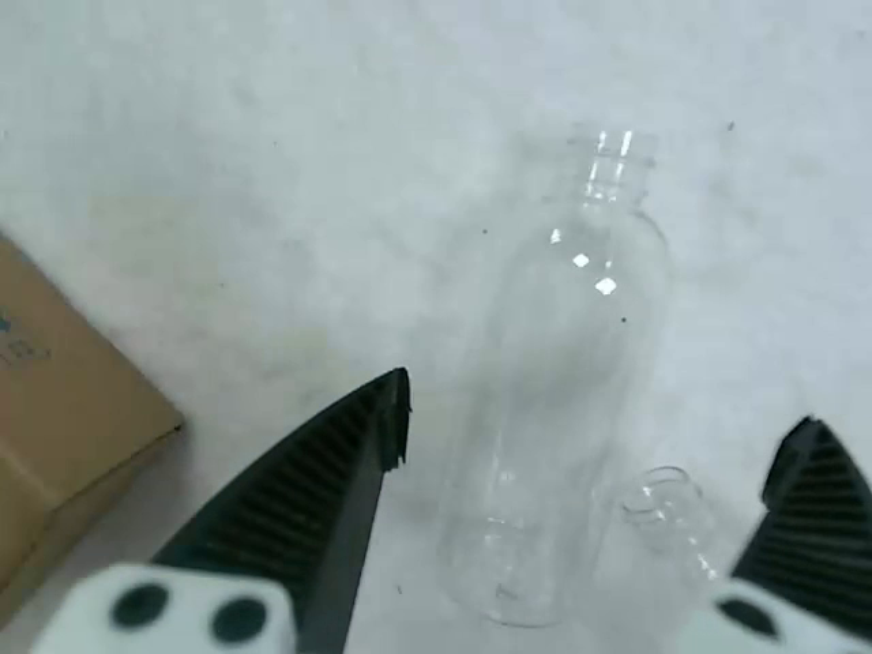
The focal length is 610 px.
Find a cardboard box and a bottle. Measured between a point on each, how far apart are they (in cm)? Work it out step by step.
Cardboard box: at (86, 421), depth ≈ 16.8 cm
Bottle: at (559, 348), depth ≈ 16.8 cm
Offset across the image ≈ 13.0 cm
Depth offset = 16.8 - 16.8 = 0.0 cm
Straight-line distance = sqrt(offset across the image^2 + depth offset^2) = sqrt(13.0^2 + 0.0^2) = 13.0 cm
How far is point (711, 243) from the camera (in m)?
0.157
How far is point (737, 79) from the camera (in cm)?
14.9
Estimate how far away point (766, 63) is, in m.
0.148
